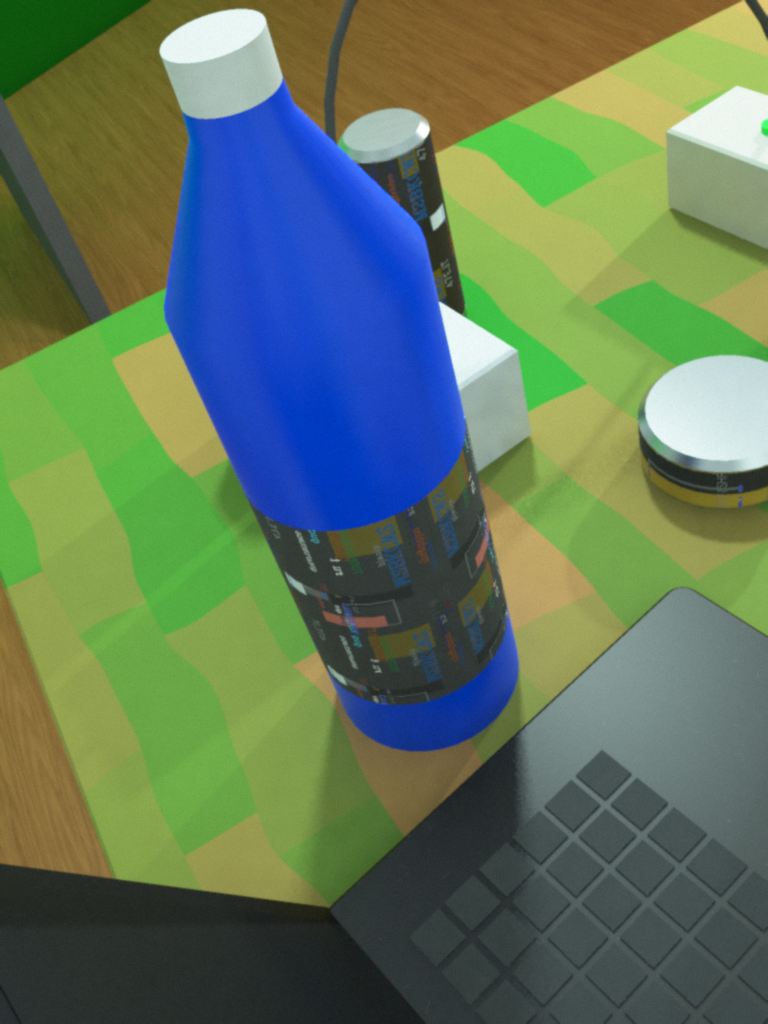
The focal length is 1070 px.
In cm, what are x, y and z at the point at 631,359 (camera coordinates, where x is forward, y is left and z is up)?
(62.8, -14.6, 9.0)

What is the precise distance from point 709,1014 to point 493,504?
0.904 feet

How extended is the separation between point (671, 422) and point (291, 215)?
293 millimetres

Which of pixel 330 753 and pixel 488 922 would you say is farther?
pixel 330 753

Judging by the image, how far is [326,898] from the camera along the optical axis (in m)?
0.447

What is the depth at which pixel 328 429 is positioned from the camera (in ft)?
1.106

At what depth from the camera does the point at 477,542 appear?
0.416 m

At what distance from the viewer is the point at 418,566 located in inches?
15.49

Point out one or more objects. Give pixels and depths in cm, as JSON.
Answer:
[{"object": "bottle", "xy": [334, 396], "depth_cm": 32.8}]

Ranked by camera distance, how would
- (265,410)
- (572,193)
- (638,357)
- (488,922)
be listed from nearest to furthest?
(265,410) → (488,922) → (638,357) → (572,193)

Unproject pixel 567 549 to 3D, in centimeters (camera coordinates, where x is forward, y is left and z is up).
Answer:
(54.3, -9.4, -1.9)

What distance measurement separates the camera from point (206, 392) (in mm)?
345

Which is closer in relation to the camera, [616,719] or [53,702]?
[616,719]

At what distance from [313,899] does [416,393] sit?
0.753 feet

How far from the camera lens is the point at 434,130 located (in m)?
2.534

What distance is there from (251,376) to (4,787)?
1387mm

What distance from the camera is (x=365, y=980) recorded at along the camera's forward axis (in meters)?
0.391

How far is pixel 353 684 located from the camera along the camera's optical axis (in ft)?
1.494
